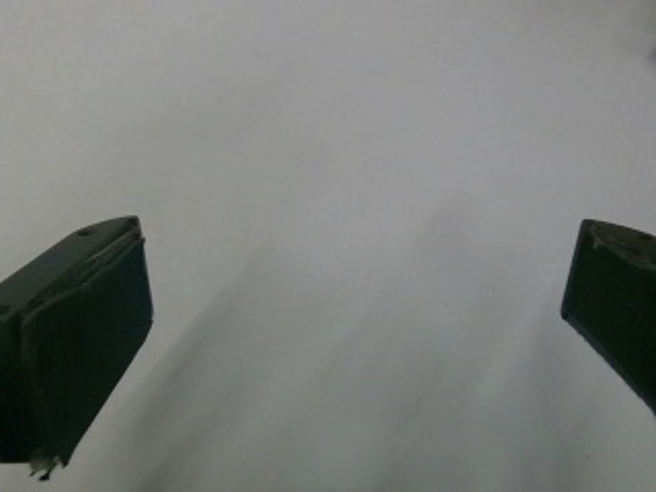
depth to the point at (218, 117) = 15.2cm.
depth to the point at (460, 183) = 14.7cm.
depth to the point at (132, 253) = 8.3cm.
